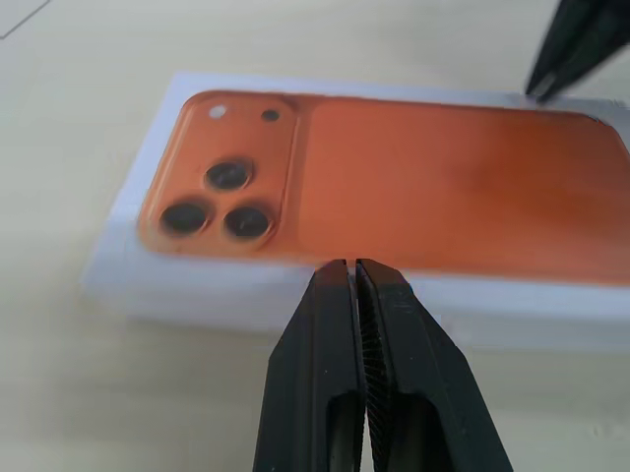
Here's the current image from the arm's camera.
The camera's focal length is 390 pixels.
[request] please estimate depth for the point at <228, 223>
Measure in inches. A rough figure will do.
[reply] The camera is 5 inches from the point at <228, 223>.
[request] Find the depth of the point at <556, 42>. Measure in inches. A rough figure will do.
[reply] Approximately 5 inches.
[request] what's the real distance the point at <136, 243> to the point at <295, 118>
Measure in inches. A rough figure will do.
[reply] About 3 inches apart.
[request] Taking depth into account, what's the distance between the point at <556, 42> and the point at <221, 226>? Measure in inches. A rough figure will do.
[reply] About 5 inches, straight-line.
